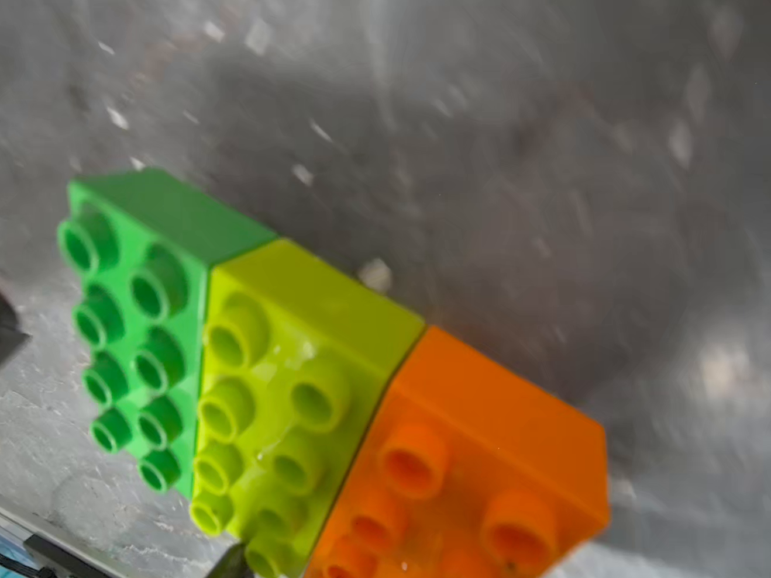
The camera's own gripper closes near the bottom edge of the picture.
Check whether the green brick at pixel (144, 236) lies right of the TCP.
No
